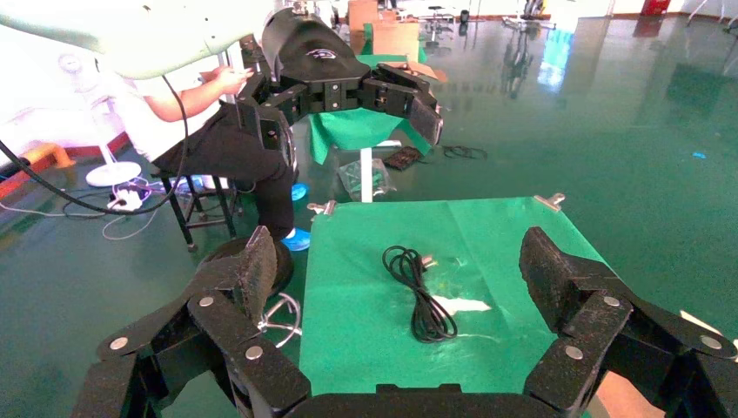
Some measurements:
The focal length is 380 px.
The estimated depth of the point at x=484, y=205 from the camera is 37.0 in.
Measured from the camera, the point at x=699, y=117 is 92.6 in away.
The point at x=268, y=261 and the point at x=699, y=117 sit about 122.4 in from each other.
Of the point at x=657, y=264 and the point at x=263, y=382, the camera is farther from the point at x=657, y=264.
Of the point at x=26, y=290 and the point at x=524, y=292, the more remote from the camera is the point at x=26, y=290.
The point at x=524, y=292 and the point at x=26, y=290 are 59.6 in apart.
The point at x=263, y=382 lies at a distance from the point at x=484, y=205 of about 36.1 in.
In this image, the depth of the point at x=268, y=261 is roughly 5.3 in.
